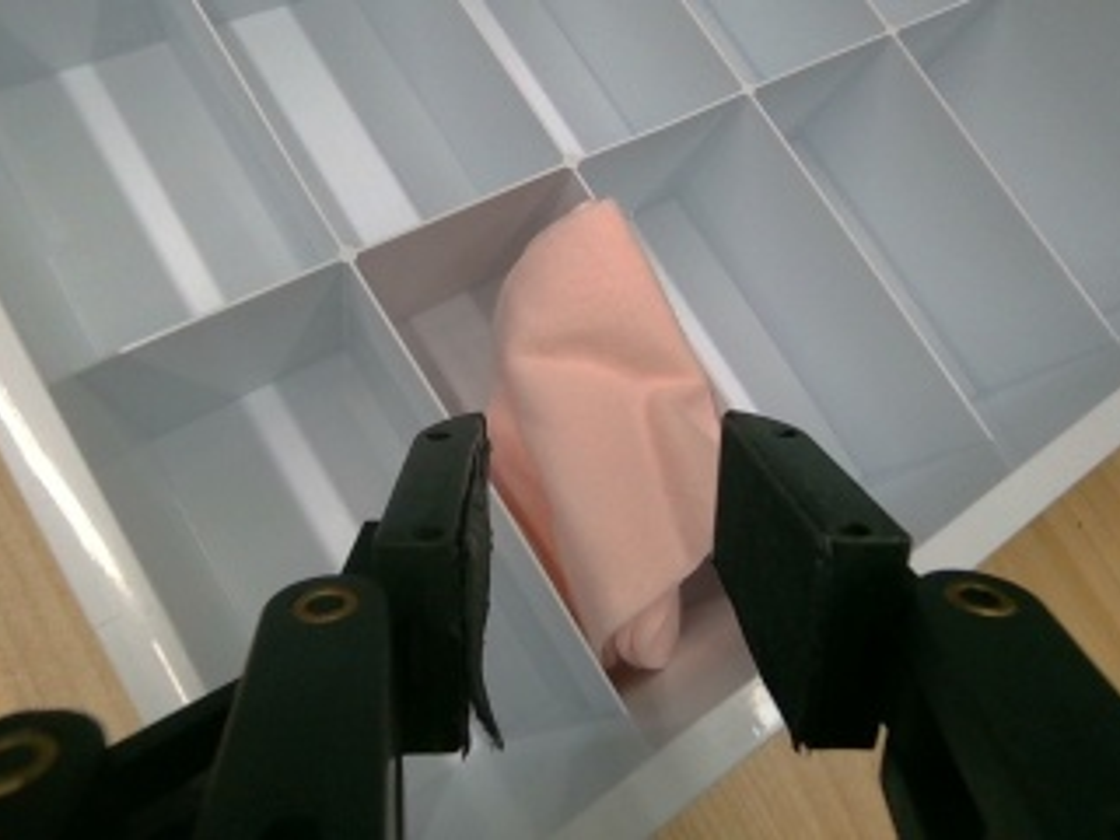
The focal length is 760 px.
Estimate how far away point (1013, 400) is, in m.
0.220
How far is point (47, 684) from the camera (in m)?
0.174
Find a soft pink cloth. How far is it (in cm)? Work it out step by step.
Position in the image: (600, 411)
Endpoints: (518, 261), (678, 591)
Span in pixels = sqrt((678 - 518)**2 + (591 - 261)**2) = 367 px
Actual span ~ 8.3 cm
Distance = focal length * actual span / span in pixels = 760 * 8.3 / 367 = 17.2 cm
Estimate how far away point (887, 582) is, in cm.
6.9
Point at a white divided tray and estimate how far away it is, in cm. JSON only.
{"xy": [946, 190], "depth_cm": 23.0}
